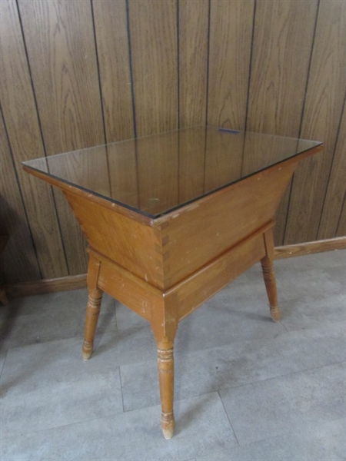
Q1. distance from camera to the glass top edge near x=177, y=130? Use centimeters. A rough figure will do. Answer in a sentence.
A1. The camera sees the glass top edge near x=177, y=130 at a depth of 133cm.

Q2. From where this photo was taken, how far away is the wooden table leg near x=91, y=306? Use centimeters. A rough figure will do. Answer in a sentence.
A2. In this image, the depth of the wooden table leg near x=91, y=306 is roughly 116cm.

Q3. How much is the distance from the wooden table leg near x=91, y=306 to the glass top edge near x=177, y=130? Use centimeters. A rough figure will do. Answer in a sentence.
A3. distance from the wooden table leg near x=91, y=306 to the glass top edge near x=177, y=130 is roughly 55cm

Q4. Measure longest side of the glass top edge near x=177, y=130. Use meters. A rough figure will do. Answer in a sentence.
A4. The object referred to as the glass top edge near x=177, y=130 is roughly 0.84m long.

